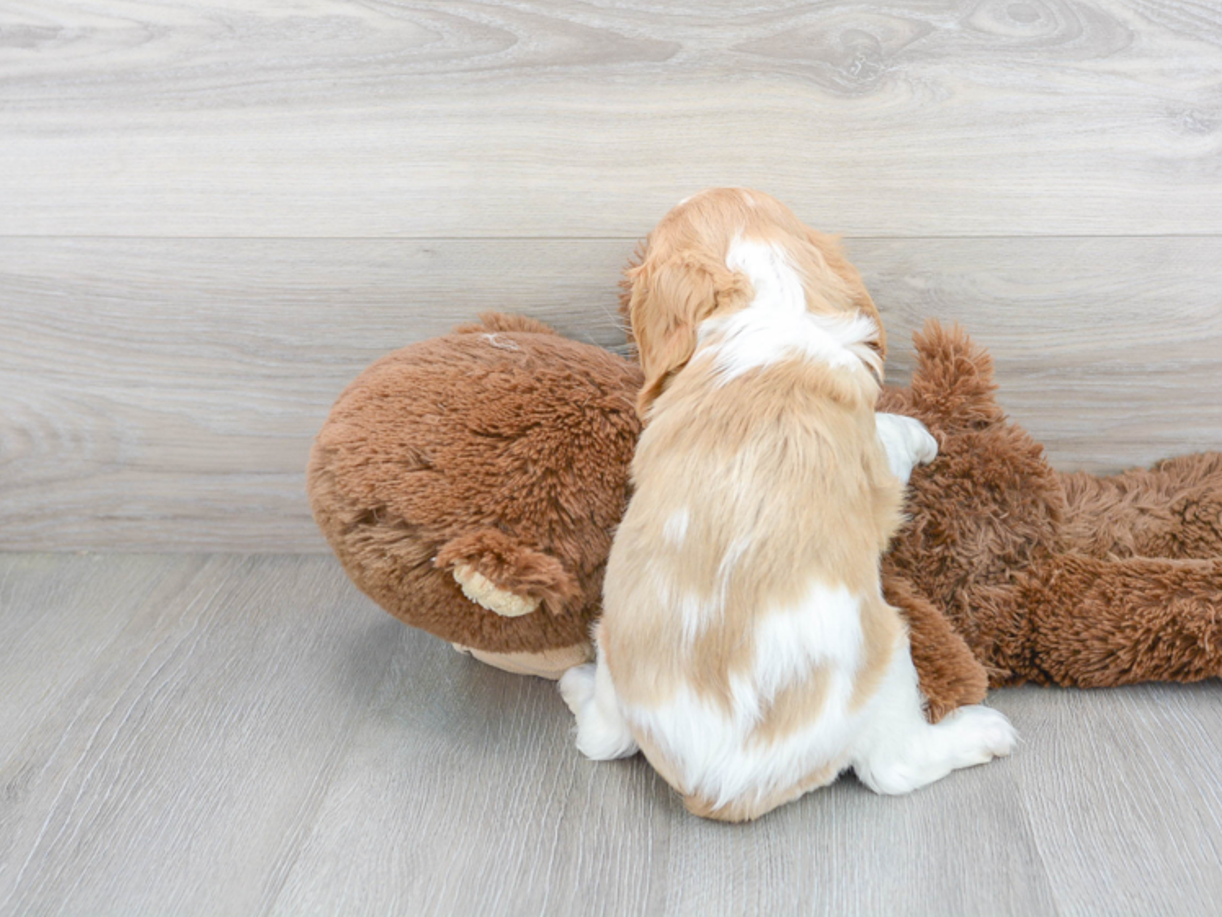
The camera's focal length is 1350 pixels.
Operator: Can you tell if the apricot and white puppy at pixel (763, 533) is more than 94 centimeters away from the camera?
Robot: No.
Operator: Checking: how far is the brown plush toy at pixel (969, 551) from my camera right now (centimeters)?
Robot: Somewhere near 70.1 centimeters.
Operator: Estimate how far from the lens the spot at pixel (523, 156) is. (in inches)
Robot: That's 29.1 inches.
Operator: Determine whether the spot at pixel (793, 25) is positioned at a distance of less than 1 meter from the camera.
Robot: Yes.
